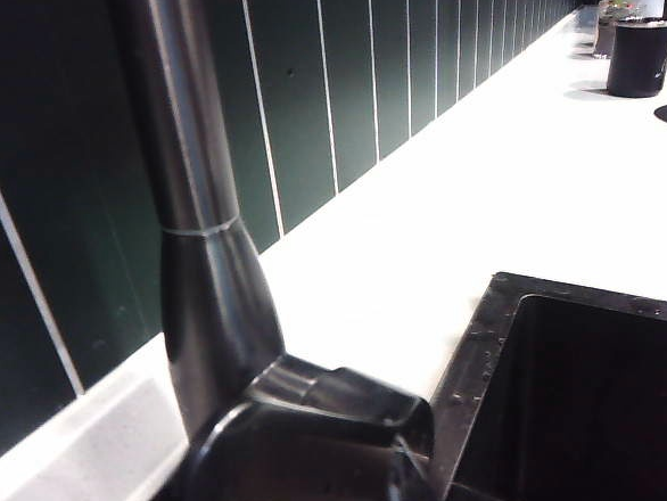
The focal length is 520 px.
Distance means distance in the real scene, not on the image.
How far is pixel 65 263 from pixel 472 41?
586 millimetres

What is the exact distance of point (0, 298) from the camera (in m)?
0.196

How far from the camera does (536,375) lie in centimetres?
37.4

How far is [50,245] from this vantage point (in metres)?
0.210

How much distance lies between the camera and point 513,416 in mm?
371

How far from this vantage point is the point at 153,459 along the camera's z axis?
25.7 cm

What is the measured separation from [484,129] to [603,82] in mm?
329

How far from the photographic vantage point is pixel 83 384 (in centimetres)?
23.3

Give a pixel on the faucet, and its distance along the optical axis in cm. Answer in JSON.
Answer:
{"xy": [203, 227], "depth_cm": 16.1}

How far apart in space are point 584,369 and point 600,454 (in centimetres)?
7.5

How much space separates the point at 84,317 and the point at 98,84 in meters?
0.098

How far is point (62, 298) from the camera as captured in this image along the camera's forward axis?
218 mm

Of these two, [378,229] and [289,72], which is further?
[378,229]

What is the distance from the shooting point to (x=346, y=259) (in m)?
0.412

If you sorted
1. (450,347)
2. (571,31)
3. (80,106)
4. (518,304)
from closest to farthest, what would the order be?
(80,106) < (450,347) < (518,304) < (571,31)

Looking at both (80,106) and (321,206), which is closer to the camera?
(80,106)

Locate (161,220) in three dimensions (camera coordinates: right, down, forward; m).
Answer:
(-0.053, -0.009, 0.163)

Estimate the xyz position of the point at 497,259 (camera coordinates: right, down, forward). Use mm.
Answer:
(132, 7, 410)
